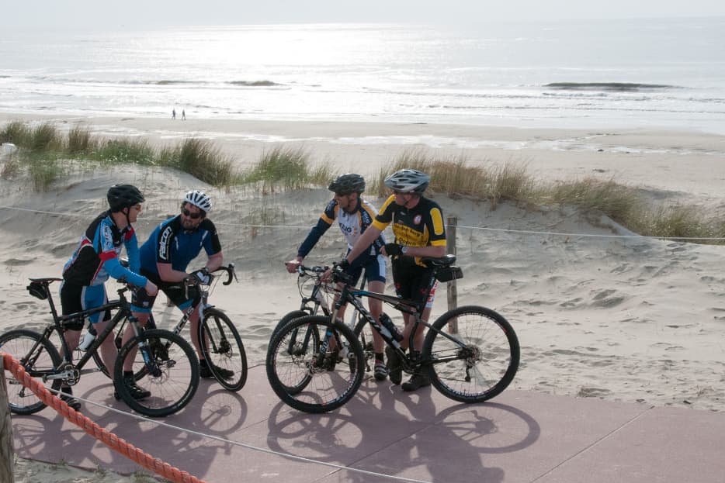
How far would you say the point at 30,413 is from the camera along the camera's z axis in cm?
608

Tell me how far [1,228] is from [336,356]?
340 inches

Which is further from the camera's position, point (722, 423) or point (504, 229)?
point (504, 229)

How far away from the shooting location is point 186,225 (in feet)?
20.8

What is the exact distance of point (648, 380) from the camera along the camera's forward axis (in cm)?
671

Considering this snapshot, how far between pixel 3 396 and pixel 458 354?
124 inches

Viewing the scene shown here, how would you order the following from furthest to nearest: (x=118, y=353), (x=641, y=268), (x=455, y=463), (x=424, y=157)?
(x=424, y=157) → (x=641, y=268) → (x=118, y=353) → (x=455, y=463)

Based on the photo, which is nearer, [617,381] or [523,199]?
[617,381]

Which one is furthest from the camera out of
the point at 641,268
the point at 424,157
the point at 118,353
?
the point at 424,157

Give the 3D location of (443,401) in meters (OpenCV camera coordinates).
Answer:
(0.60, 1.19, 6.27)

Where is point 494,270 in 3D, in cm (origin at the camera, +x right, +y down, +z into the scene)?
(164, 37, 1053)

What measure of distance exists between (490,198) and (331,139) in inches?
656

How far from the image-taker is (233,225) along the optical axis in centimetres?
1200

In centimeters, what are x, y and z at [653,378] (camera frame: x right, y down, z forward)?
(234, 110, 674)

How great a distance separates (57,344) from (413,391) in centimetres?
428

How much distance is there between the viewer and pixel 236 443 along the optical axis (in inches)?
199

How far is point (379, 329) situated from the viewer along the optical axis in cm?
627

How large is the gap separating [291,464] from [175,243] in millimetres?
2082

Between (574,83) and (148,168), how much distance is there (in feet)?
148

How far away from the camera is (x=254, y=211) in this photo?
1241 centimetres

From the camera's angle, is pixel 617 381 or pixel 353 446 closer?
pixel 353 446

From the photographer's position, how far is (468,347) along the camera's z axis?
6.14 m

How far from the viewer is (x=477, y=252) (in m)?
11.0
